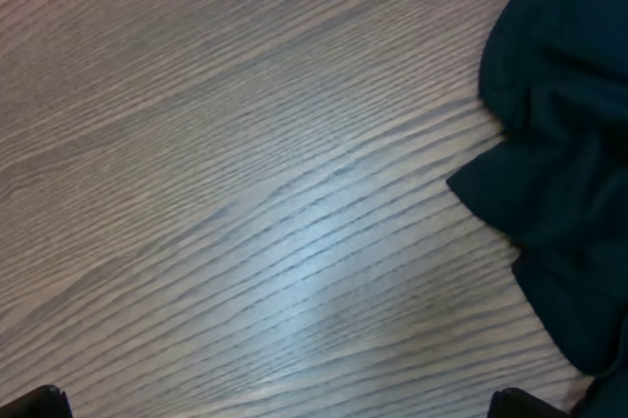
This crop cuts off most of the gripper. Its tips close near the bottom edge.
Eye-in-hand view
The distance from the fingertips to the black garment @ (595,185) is 24.0 cm.
